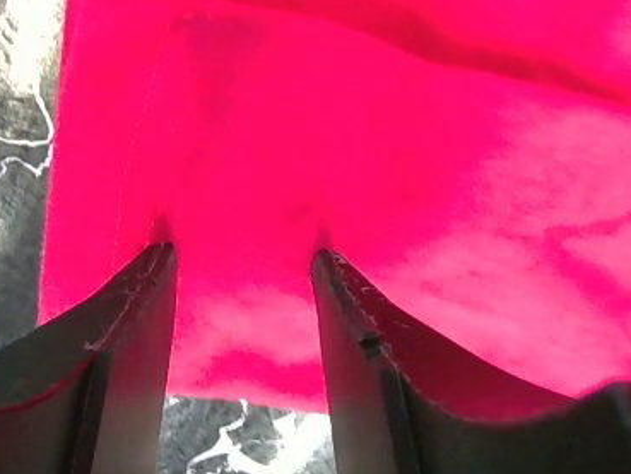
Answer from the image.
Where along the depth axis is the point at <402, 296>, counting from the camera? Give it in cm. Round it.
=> The camera is 16 cm from the point at <402, 296>.
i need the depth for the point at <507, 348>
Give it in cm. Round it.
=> I'd estimate 18 cm.
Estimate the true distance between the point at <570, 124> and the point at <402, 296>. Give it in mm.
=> ~55 mm
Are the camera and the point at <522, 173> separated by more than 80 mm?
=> yep
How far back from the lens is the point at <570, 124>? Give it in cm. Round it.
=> Roughly 14 cm.
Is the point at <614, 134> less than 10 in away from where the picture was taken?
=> yep
